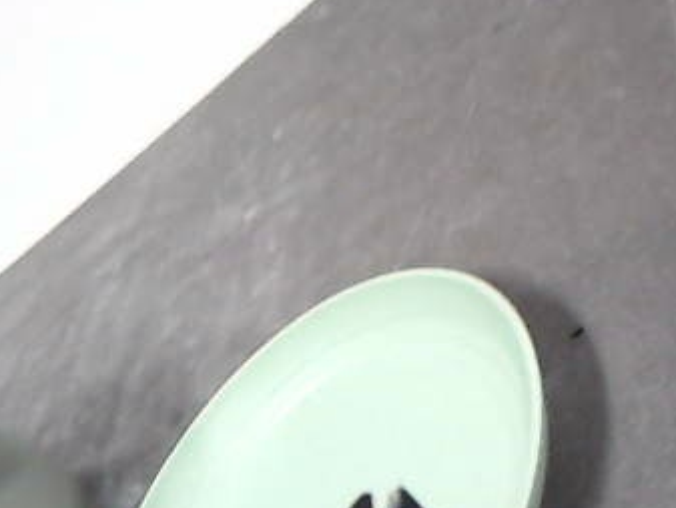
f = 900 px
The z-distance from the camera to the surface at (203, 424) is 385 mm.
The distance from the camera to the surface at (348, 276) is 434 mm.
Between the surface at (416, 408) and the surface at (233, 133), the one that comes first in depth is the surface at (416, 408).
